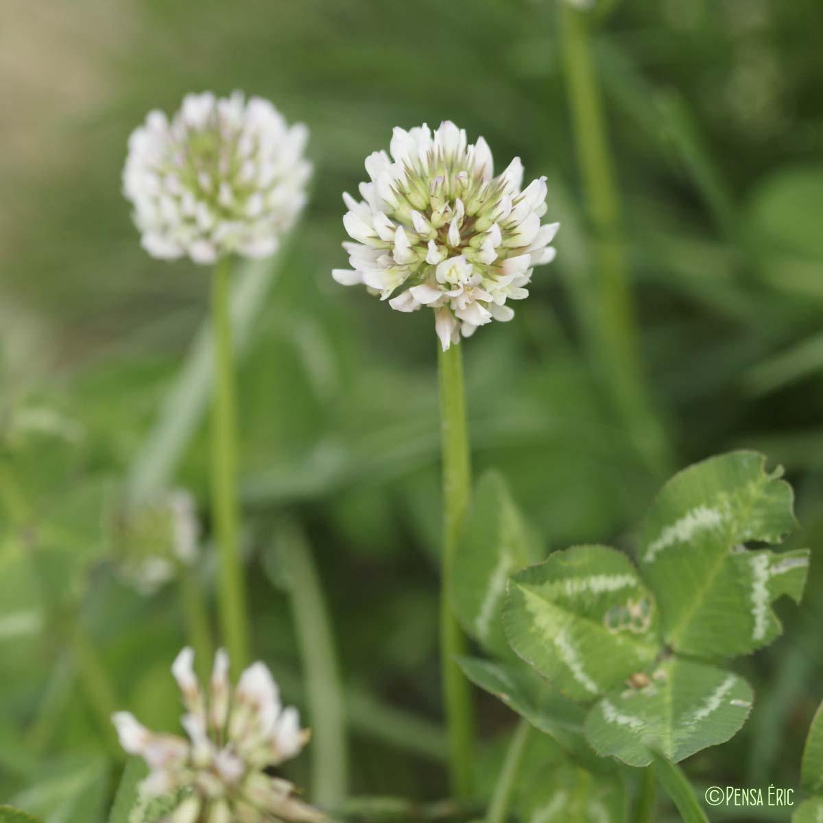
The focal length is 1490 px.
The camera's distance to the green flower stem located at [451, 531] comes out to 15cm.
